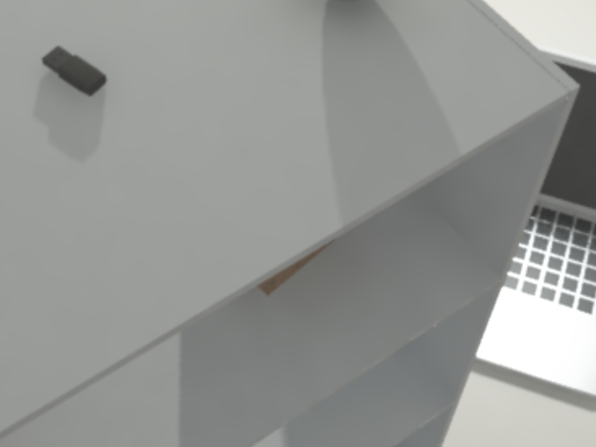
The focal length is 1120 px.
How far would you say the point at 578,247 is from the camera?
1183 millimetres

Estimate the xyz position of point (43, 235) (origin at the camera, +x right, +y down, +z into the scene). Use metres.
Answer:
(-0.116, 0.006, 0.510)

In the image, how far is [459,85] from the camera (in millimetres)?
571

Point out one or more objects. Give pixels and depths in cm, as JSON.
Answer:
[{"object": "USB stick", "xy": [75, 70], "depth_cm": 55.5}]

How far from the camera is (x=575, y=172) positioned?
1172 millimetres

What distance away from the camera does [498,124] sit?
21.97 inches

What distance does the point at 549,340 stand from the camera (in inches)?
44.16

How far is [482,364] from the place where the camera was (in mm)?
1114

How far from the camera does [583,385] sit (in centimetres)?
109.7

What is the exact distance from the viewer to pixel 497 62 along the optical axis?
581mm
